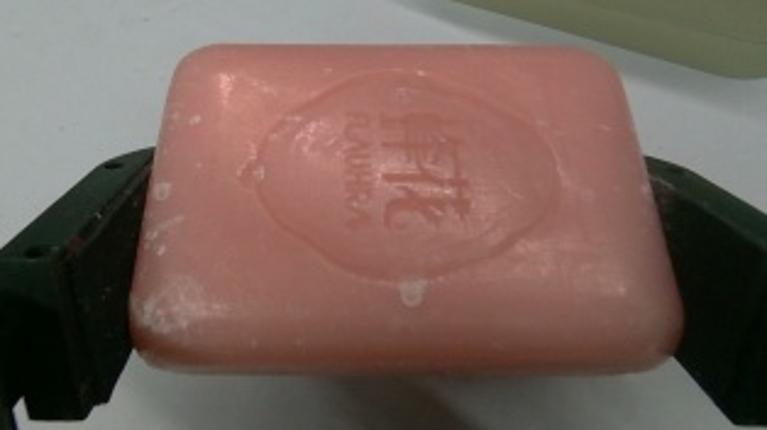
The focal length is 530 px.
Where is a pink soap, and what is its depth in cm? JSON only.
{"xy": [399, 221], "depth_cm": 7.2}
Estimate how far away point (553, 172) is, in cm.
7.5
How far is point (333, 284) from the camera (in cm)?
6.8
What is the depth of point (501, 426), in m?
0.113
